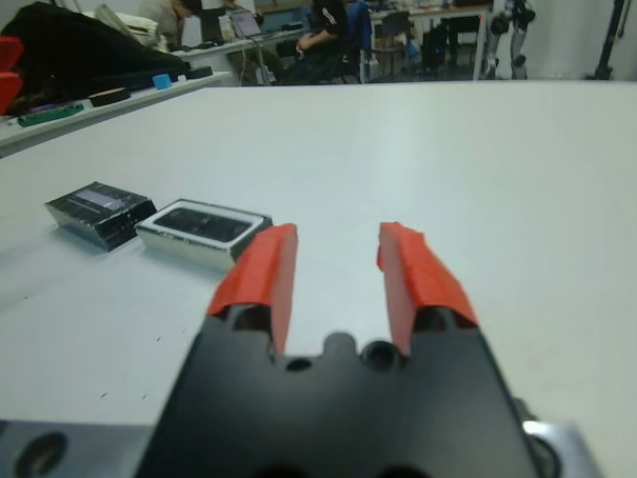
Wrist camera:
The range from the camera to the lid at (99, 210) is 291 mm.
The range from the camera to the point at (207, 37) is 2969 mm.
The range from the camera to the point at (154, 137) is 595 mm.
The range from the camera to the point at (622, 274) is 167 mm.
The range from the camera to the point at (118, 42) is 1091 mm.
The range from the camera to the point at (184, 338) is 179 mm.
